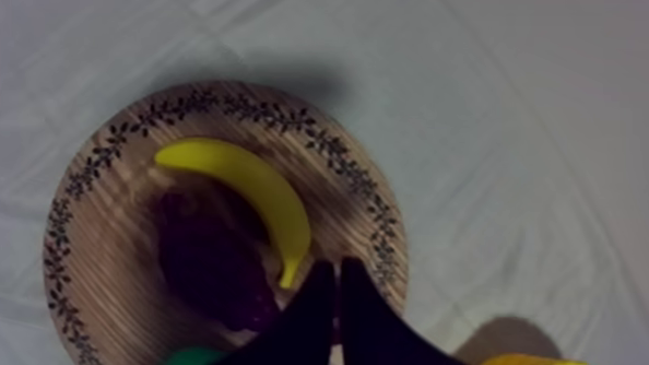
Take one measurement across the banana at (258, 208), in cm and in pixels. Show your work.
Actual size ~ 12.9 cm
Edge pixels: (188, 138), (305, 255)
Size in the image = sqrt((305 - 188)**2 + (255 - 138)**2) = 165 px
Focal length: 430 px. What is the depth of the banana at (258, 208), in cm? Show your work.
Depth = focal length * actual size / size in the image = 430 * 12.9 / 165 = 33.6 cm
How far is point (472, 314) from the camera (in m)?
0.372
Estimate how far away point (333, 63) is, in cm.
36.0
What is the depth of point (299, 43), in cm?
35.4
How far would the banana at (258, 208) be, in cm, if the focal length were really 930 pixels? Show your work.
Depth = focal length * actual size / size in the image = 930 * 12.9 / 165 = 72.7 cm
